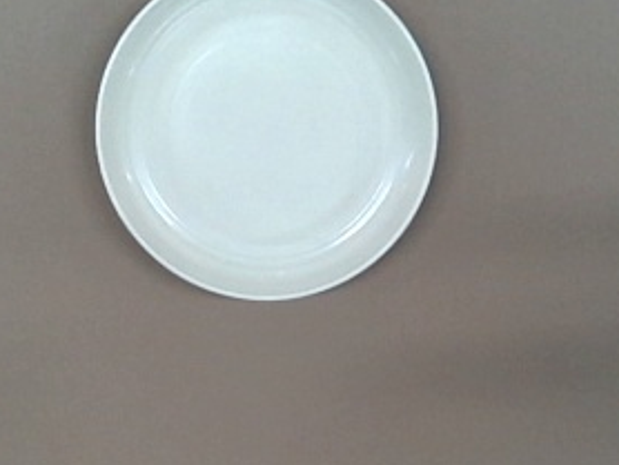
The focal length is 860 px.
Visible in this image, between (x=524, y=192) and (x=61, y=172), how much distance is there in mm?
287

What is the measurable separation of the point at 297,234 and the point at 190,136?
3.49 inches

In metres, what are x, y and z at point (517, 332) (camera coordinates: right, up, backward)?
(0.135, -0.066, -0.565)

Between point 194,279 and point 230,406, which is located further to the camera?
point 230,406

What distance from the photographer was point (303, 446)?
22.72 inches

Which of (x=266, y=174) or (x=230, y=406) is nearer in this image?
(x=266, y=174)

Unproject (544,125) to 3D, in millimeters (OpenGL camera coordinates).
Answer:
(141, 64, -536)

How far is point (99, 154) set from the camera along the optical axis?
0.502 metres

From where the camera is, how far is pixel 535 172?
21.35 inches

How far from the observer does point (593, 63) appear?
1.736 feet

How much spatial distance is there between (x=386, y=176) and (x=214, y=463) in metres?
0.227

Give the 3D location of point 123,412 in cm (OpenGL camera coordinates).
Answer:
(-12.5, -12.1, -56.7)

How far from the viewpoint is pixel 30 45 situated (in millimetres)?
512

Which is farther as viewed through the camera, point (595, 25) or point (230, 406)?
point (230, 406)

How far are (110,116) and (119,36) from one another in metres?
0.049

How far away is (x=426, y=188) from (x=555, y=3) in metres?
0.130

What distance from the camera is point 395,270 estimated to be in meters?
0.552

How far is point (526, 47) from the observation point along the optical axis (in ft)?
1.724

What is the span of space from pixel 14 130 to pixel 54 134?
0.024m

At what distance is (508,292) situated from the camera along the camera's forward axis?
1.832 ft

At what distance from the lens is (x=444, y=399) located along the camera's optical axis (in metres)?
0.573
